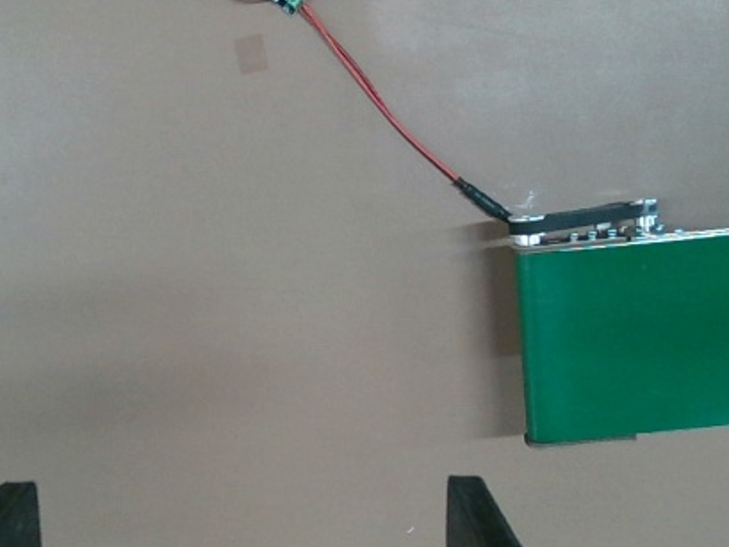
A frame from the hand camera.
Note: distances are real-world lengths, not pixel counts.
distance from point (x=289, y=330) to point (x=396, y=494) is roughly 18 cm
The real-world distance between point (x=649, y=104) and point (x=98, y=339) is approximately 50 cm.
The actual distance between point (x=81, y=8) and point (x=532, y=403) is close to 48 cm.
The distance between the lens and point (x=36, y=480) is 60 cm.
The camera sees point (x=532, y=403) at a depth of 55 cm.
The range from the camera to point (x=396, y=494) is 63 cm.
